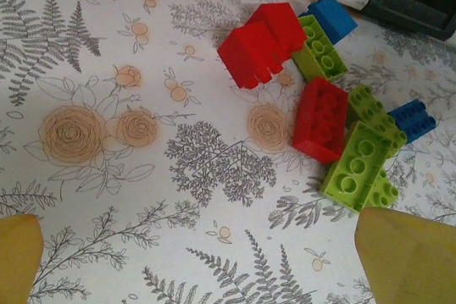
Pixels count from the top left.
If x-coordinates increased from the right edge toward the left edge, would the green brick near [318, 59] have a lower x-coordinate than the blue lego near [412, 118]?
no
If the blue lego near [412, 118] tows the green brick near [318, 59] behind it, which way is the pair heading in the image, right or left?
right
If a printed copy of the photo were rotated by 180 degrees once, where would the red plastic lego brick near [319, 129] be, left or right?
left
